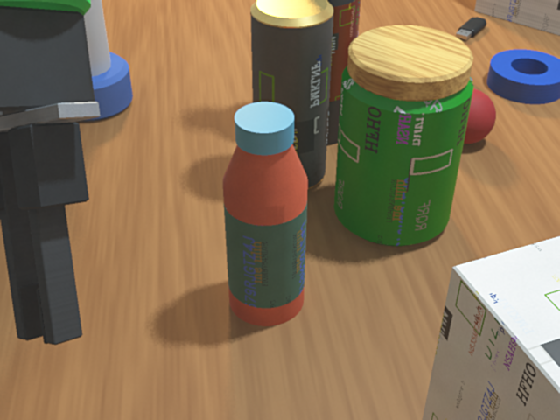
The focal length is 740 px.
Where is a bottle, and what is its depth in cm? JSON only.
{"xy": [265, 217], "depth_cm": 38.3}
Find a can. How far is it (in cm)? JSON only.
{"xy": [296, 71], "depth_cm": 47.1}
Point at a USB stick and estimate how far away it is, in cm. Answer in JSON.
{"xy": [471, 28], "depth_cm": 73.7}
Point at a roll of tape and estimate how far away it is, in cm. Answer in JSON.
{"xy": [523, 85], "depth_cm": 62.8}
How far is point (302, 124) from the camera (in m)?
0.497
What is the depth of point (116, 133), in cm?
59.9
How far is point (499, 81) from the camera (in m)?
0.643
